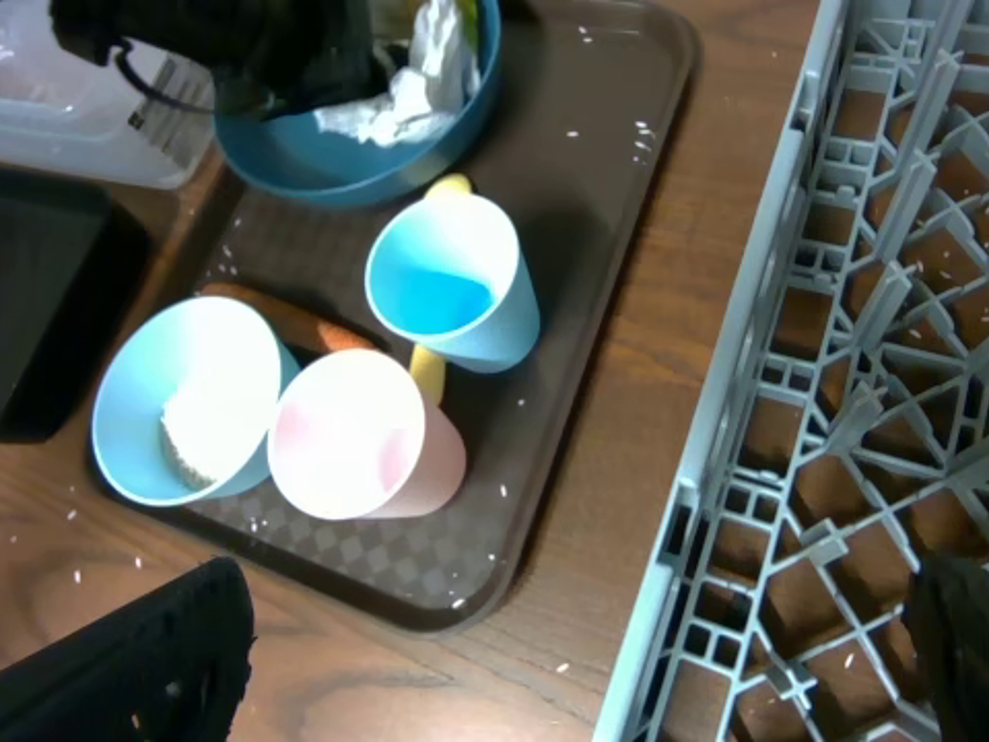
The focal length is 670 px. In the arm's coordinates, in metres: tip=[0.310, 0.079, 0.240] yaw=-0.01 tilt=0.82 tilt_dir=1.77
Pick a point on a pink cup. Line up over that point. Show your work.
Pink cup: pixel (369, 456)
Spot straight below the gripper: (662, 622)
Offset right in the image ~ -0.163 m
Offset up in the image ~ 0.084 m
Image right, in the arm's axes = (cos(yaw), sin(yaw)) = (cos(-0.01), sin(-0.01)) = (1.000, -0.010)
Image up, in the arm's axes = (-sin(yaw), cos(yaw)) = (0.010, 1.000)
Move = offset right * image right + offset up * image up = -0.163 * (1.000, -0.010) + 0.084 * (0.010, 1.000) = (-0.162, 0.086) m
Target = tip + move = (0.310, 0.079) + (-0.162, 0.086) = (0.148, 0.165) m
Distance to move = sqrt((-0.162)**2 + 0.086**2) = 0.183 m
Lined up before the move (within 0.02 m)? 0.183 >= 0.02, so no
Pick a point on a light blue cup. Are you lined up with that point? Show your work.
Light blue cup: pixel (452, 297)
Spot straight below the gripper: (662, 622)
Offset right in the image ~ -0.113 m
Offset up in the image ~ 0.165 m
Image right, in the arm's axes = (cos(yaw), sin(yaw)) = (cos(-0.01), sin(-0.01)) = (1.000, -0.010)
Image up, in the arm's axes = (-sin(yaw), cos(yaw)) = (0.010, 1.000)
Move = offset right * image right + offset up * image up = -0.113 * (1.000, -0.010) + 0.165 * (0.010, 1.000) = (-0.111, 0.166) m
Target = tip + move = (0.310, 0.079) + (-0.111, 0.166) = (0.199, 0.245) m
Distance to move = sqrt((-0.111)**2 + 0.166**2) = 0.200 m
Lined up (within 0.02 m)? 0.200 >= 0.02, so no
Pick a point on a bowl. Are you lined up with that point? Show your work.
Bowl: pixel (305, 163)
Spot straight below the gripper: (662, 622)
Offset right in the image ~ -0.236 m
Offset up in the image ~ 0.291 m
Image right, in the arm's axes = (cos(yaw), sin(yaw)) = (cos(-0.01), sin(-0.01)) = (1.000, -0.010)
Image up, in the arm's axes = (-sin(yaw), cos(yaw)) = (0.010, 1.000)
Move = offset right * image right + offset up * image up = -0.236 * (1.000, -0.010) + 0.291 * (0.010, 1.000) = (-0.233, 0.293) m
Target = tip + move = (0.310, 0.079) + (-0.233, 0.293) = (0.077, 0.372) m
Distance to move = sqrt((-0.233)**2 + 0.293**2) = 0.374 m
Lined up (within 0.02 m)? 0.374 >= 0.02, so no
